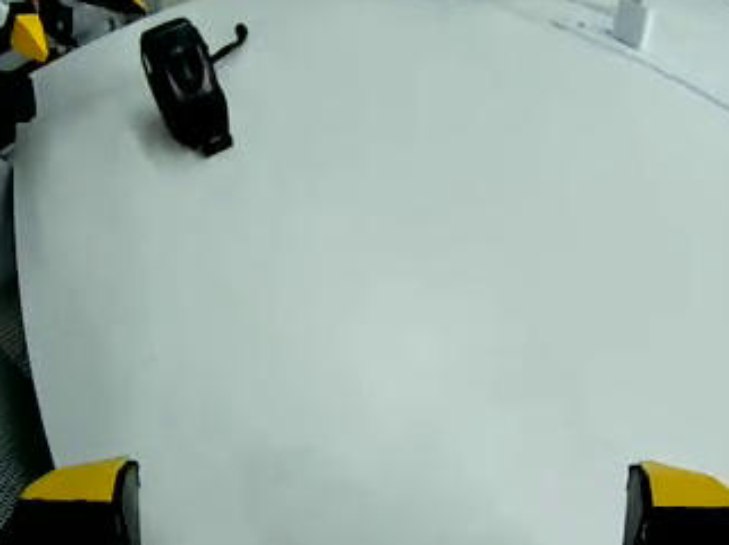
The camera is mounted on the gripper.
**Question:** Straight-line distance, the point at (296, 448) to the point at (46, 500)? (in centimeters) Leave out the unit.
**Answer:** 11.4

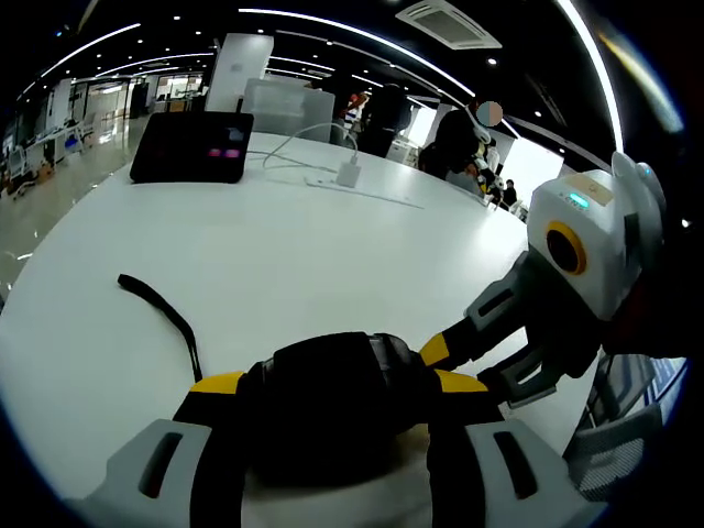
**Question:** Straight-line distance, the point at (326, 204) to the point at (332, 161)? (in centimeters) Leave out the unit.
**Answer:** 36.8

